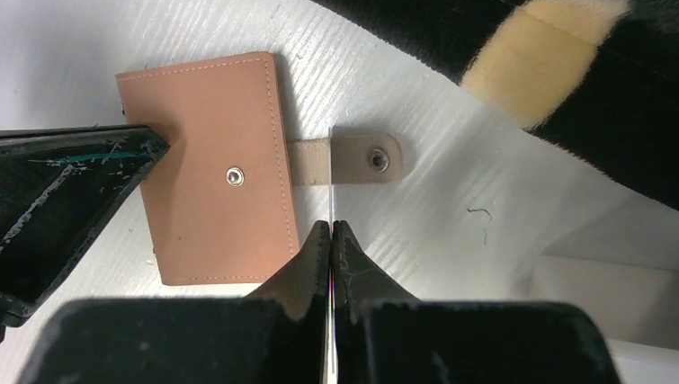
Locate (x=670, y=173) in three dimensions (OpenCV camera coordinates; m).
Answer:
(0.117, -0.007, 0.137)

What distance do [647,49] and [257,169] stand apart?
148 millimetres

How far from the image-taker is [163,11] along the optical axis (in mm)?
172

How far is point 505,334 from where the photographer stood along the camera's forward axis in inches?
1.27

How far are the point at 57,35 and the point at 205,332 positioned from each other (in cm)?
21.9

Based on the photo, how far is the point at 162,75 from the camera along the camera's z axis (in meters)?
0.174

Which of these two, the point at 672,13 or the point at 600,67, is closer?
the point at 672,13

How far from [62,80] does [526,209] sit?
231 millimetres

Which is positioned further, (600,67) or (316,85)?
(316,85)

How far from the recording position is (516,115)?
142 mm

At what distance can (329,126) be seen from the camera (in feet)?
0.564

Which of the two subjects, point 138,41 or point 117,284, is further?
point 117,284

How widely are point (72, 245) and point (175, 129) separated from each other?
0.210 feet

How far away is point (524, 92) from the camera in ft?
0.439

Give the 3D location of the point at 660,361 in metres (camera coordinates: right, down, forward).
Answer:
(0.090, 0.047, 0.110)

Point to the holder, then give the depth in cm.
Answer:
(212, 174), 18.1 cm

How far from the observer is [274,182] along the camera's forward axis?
0.177 m

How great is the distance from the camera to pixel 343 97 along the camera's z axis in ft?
0.548
